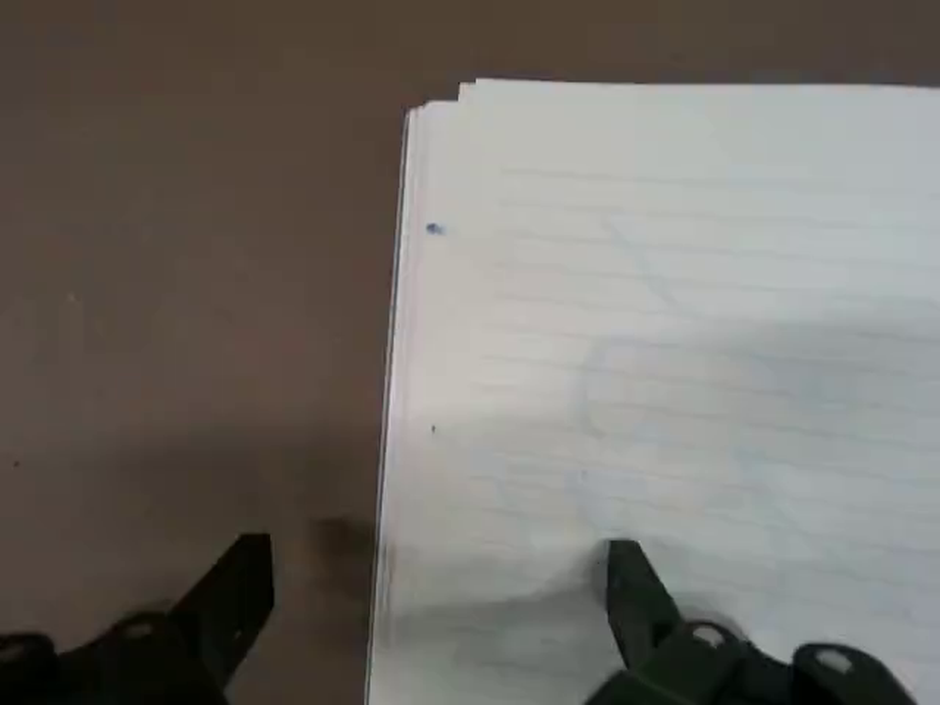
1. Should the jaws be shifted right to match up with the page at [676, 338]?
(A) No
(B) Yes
B
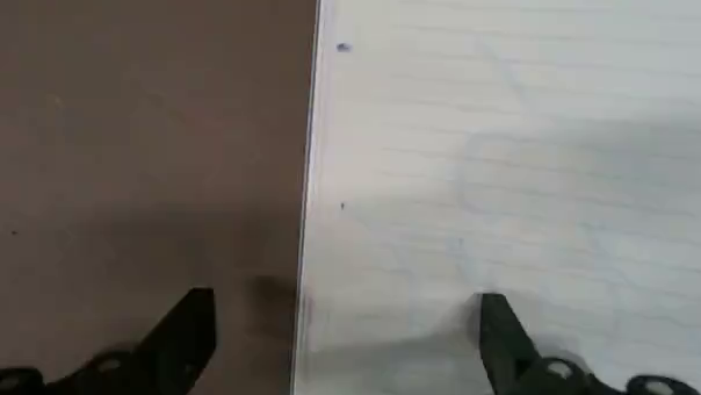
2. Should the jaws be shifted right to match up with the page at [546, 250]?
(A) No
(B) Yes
B
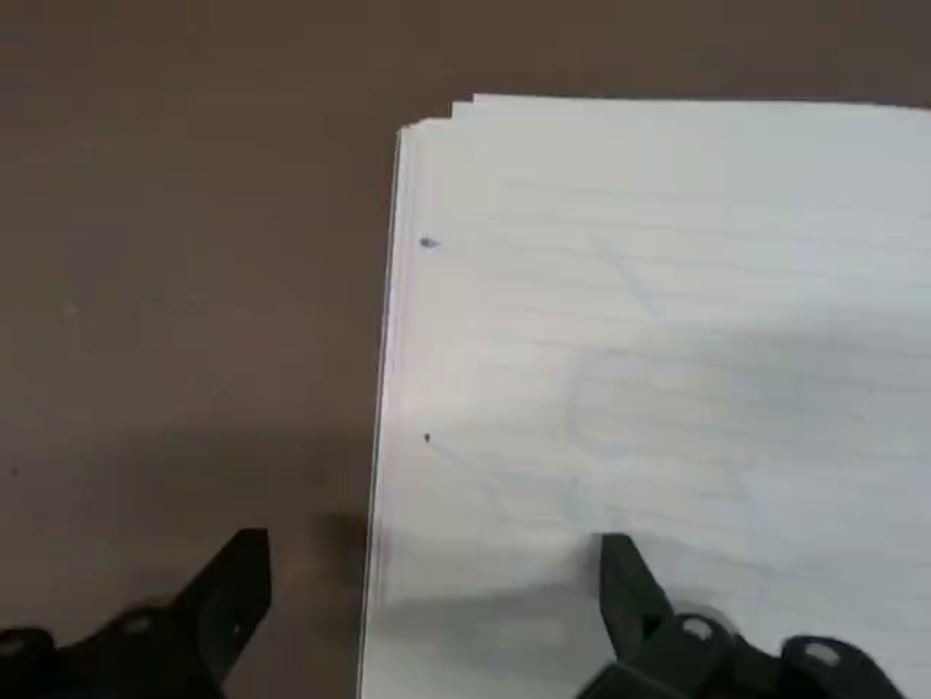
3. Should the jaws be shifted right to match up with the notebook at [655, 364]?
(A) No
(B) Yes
B
